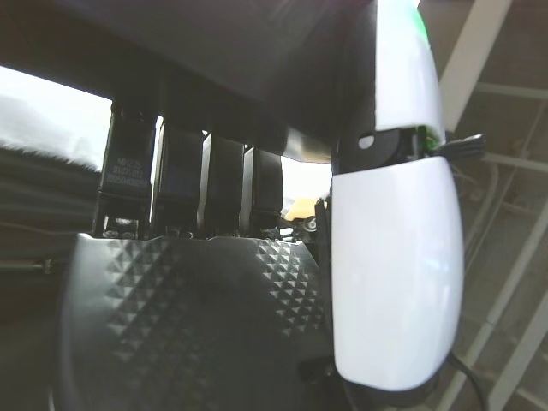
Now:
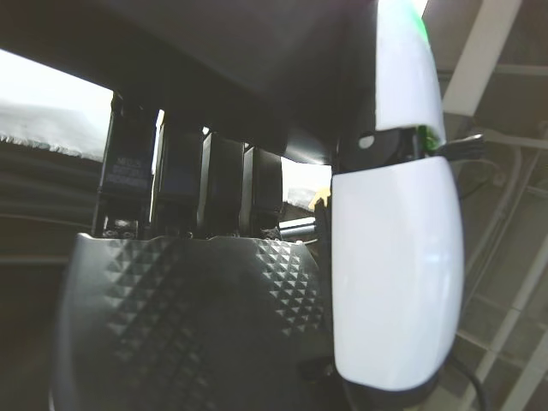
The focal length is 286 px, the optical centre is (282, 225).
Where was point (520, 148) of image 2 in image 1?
[497, 165]
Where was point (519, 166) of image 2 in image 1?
[496, 183]
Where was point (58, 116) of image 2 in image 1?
out of view
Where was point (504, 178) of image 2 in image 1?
[482, 194]
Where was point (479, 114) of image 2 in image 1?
[460, 130]
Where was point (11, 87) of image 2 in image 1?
out of view
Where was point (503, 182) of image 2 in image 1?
[481, 198]
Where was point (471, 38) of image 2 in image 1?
[454, 57]
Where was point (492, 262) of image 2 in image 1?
[468, 275]
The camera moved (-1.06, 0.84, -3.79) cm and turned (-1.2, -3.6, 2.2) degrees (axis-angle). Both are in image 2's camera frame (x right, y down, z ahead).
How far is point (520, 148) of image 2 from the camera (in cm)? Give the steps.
Same point in image 1: (497, 165)
Lens distortion: too large to triangulate
Estimated depth ≈ 201.8 cm
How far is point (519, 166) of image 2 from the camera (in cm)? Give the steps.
Same point in image 1: (496, 183)
Lens distortion: too large to triangulate
Estimated depth ≈ 208.2 cm
